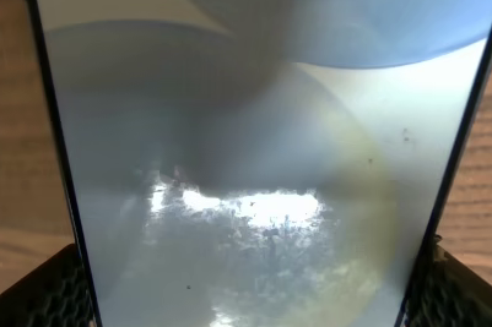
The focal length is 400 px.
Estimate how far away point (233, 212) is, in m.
0.079
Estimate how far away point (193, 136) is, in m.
0.071
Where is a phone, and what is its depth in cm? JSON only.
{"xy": [266, 42], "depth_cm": 6.3}
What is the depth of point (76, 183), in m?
0.077
